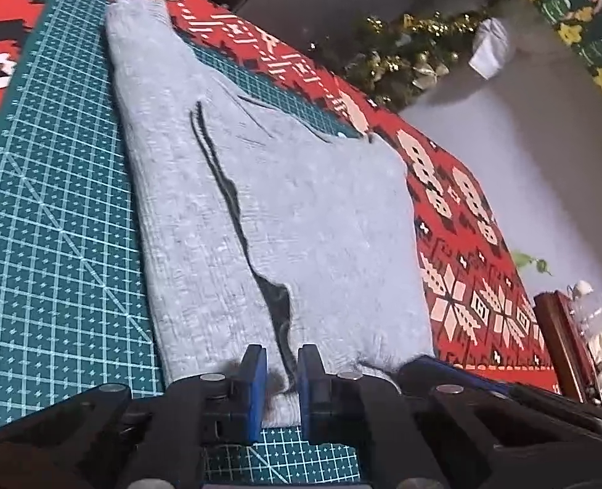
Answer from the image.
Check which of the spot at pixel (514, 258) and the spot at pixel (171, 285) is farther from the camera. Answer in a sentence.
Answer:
The spot at pixel (514, 258) lies farther out.
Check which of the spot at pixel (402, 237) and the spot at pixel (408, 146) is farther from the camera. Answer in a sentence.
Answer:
The spot at pixel (408, 146) lies farther out.
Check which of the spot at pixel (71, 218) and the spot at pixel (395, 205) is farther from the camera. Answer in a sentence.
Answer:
The spot at pixel (395, 205) lies farther out.
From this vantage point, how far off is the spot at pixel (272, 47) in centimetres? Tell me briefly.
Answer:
Somewhere near 40.6 centimeters.
